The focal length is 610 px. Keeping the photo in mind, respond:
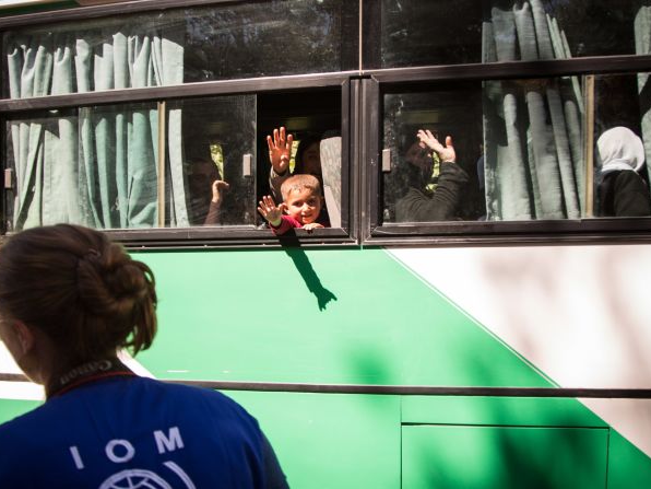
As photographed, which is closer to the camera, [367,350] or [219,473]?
[219,473]

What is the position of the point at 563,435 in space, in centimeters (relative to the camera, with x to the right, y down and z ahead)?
(92, 74, 245)

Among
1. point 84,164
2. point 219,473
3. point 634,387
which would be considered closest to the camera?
point 219,473

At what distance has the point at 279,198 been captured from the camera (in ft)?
9.85

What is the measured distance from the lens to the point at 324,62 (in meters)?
2.67

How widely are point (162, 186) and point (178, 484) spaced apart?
199cm

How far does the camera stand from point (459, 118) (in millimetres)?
2624

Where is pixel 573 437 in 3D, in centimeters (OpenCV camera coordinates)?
(96, 75, 244)

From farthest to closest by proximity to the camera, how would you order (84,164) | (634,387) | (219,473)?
(84,164) → (634,387) → (219,473)

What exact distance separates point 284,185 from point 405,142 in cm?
63

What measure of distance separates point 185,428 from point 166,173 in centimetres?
193

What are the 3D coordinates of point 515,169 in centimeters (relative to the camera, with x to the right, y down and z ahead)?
(79, -32, 262)

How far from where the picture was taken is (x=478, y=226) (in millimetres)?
2532

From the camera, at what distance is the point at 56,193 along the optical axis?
115 inches

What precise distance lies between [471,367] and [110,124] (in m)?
1.97

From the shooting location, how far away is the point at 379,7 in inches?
104

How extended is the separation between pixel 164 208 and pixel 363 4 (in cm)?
127

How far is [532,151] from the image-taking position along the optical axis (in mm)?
2620

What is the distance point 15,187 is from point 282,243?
55.1 inches

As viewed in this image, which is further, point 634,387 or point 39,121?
point 39,121

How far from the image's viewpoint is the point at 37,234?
111 centimetres

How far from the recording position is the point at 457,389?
2.50 metres
